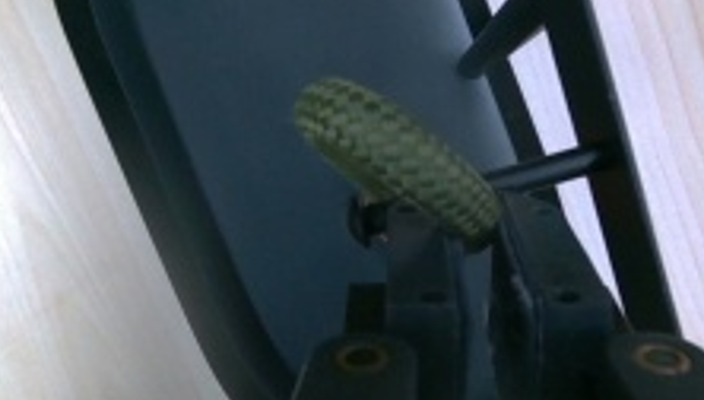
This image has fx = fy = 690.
Q1. Compute the depth of the point at [58, 334] in camera coordinates. (Unit: centimeters)
A1. 31.2 cm

Q2. Can you tell how far the point at [191, 207] is from the camera? (Unit: centimeters)
A2. 30.1 cm

Q3. Quick one: depth of the point at [258, 195]? (Unit: centimeters)
A3. 29.9 cm

Q4. Please determine how far apart the point at [134, 198] and the point at [137, 249] are. (Unit: centimeters)
A4. 2.3 cm

Q5. distance camera the point at [137, 249]
(Unit: centimeters)
A5. 30.6 cm

Q6. what is distance of the point at [540, 150] to the camera
(Unit: centimeters)
A6. 27.6 cm

Q7. Between the point at [540, 150] and the point at [258, 195], how far is it? (Unit: centimeters)
A7. 12.0 cm

